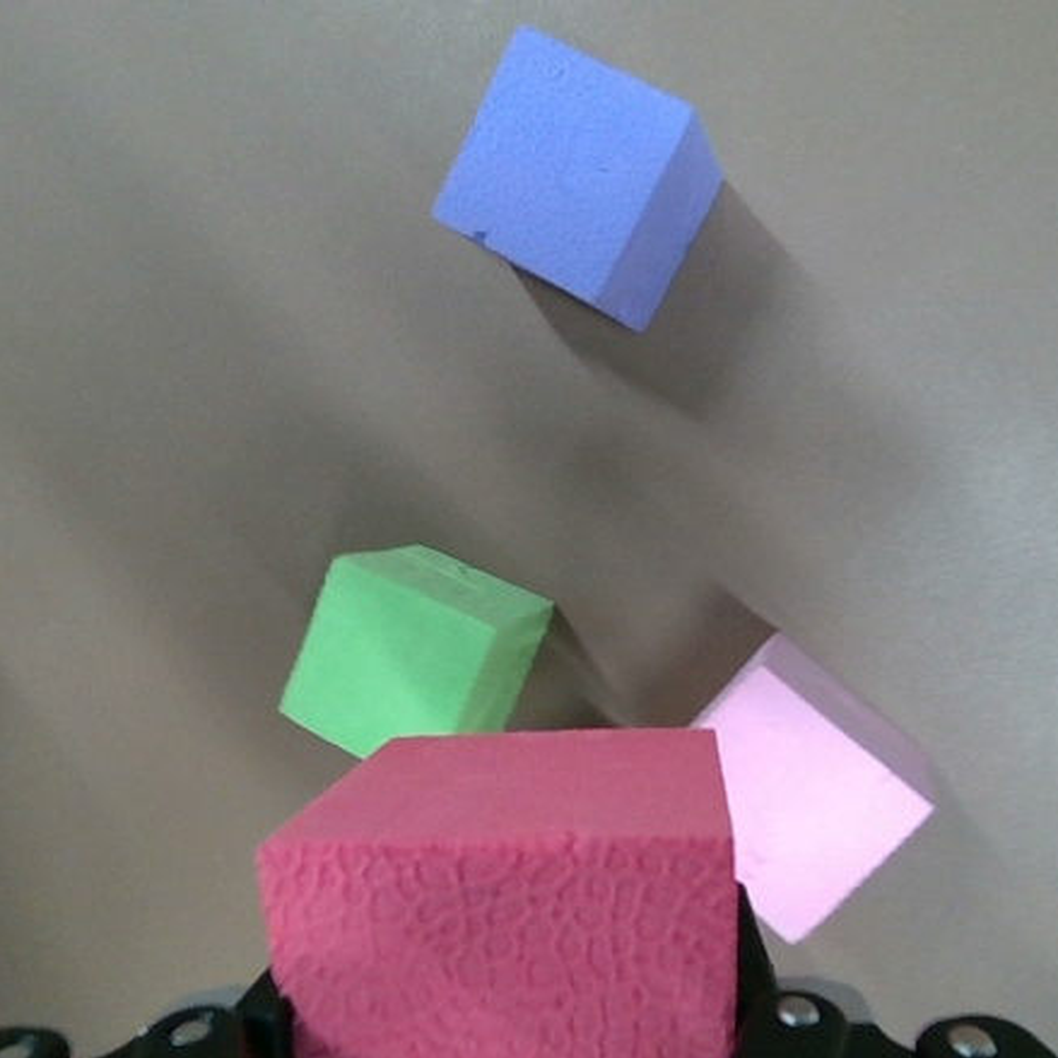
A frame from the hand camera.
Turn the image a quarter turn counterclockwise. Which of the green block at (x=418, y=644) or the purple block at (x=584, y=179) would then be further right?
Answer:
the green block
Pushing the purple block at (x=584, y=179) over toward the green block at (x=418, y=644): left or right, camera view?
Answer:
left
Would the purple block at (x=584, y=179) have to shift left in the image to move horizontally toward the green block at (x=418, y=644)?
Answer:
yes
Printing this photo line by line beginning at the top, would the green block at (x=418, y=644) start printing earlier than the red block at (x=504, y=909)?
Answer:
yes
